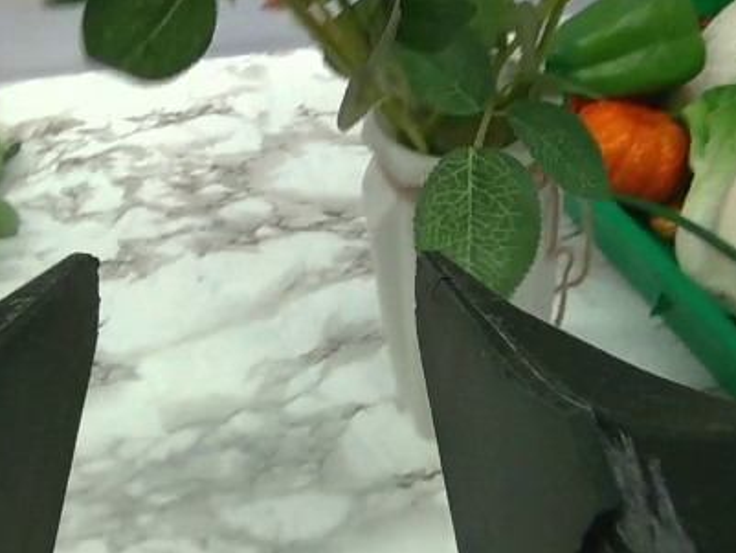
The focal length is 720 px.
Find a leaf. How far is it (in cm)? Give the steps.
Pixel: (476, 217)
Edges: (425, 182), (538, 243)
Span in pixels = sqrt((538 - 425)**2 + (243 - 182)**2) = 128 px
Physical span ~ 3.9 cm
Depth = focal length * physical span / span in pixels = 720 * 3.9 / 128 = 21.9 cm
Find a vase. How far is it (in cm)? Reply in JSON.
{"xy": [395, 177], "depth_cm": 25.8}
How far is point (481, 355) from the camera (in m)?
0.097
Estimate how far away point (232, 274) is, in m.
0.523
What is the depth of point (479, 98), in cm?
22.8
